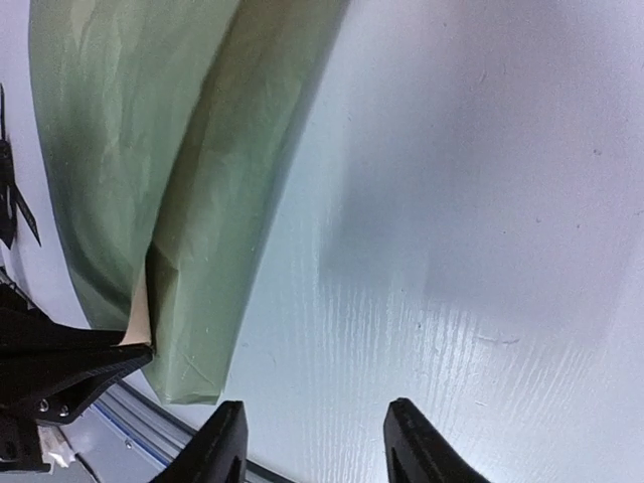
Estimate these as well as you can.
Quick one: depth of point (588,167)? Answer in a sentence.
Point (588,167) sits about 8.5 centimetres away.
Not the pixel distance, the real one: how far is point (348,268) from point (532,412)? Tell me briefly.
Roughly 10.1 centimetres in a straight line.
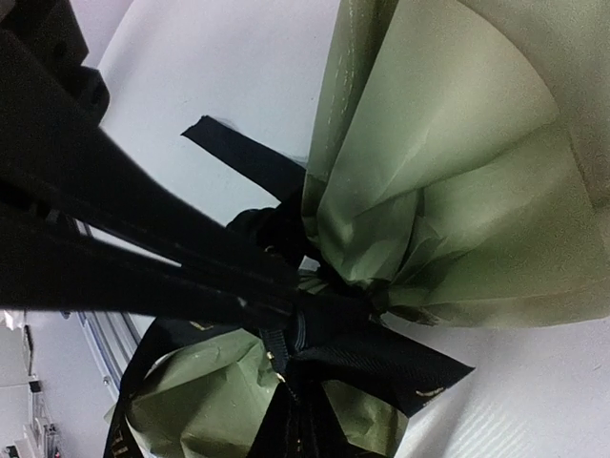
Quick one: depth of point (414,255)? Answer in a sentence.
Point (414,255) sits about 11.3 centimetres away.
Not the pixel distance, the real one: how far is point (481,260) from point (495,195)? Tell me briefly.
Roughly 2.3 centimetres in a straight line.
